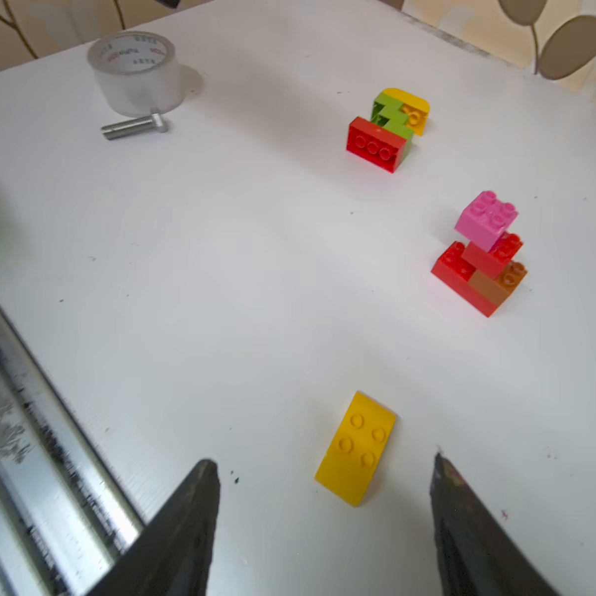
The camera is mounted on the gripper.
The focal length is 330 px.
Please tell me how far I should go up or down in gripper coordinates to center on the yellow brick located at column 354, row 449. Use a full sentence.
For the arm to point straight at the yellow brick located at column 354, row 449, its up/down shift in the end effector's frame is 3.9 inches down.
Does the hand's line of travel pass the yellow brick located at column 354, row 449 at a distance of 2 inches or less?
no
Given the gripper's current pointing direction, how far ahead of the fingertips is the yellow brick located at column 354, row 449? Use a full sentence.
Only counting the approach direction, the yellow brick located at column 354, row 449 is forward of the fingertip plane by 3.7 inches.
